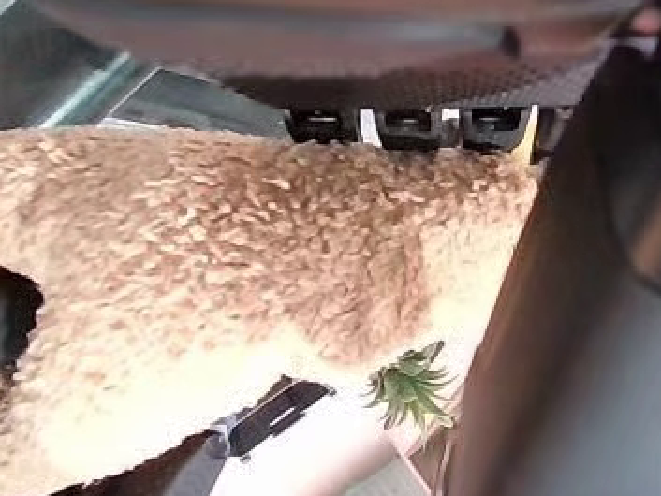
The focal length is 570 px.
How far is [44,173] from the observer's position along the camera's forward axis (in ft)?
0.412

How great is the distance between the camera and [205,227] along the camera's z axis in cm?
11.0

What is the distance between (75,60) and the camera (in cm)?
36.4

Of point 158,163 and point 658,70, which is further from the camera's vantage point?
point 158,163

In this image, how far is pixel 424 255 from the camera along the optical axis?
0.342 ft

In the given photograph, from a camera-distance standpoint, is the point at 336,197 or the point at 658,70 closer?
the point at 658,70

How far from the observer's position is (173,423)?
12.1 centimetres

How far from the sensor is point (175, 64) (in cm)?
7.1

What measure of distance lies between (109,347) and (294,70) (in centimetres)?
7.0

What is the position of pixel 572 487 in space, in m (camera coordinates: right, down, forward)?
(0.029, 0.029, 0.065)

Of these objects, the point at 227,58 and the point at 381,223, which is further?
the point at 381,223

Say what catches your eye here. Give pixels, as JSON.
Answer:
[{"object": "cloth", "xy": [180, 274]}]

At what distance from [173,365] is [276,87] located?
0.187 ft

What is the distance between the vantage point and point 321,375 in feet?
0.372

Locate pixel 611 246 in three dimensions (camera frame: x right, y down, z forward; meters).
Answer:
(0.027, 0.000, 0.052)

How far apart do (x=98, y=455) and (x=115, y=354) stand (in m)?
0.026

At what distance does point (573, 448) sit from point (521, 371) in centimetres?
1.1

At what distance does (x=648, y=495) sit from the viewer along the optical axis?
6.1 cm
